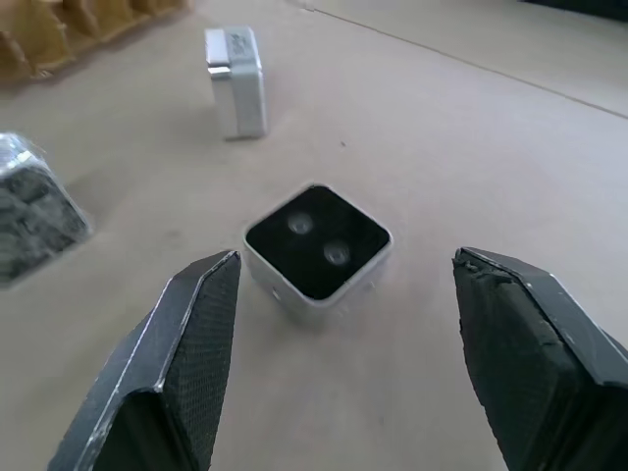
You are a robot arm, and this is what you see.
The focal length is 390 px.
In this image, the depth of the spot at (502, 440) is roughly 7 cm.
The estimated distance from the spot at (502, 440) to the spot at (175, 358) is 6 cm.
The depth of the spot at (233, 181) is 18 cm.
The camera is separated from the spot at (79, 73) by 24 cm.
Given the spot at (80, 184) and the spot at (175, 358), the farther one from the lens is the spot at (80, 184).
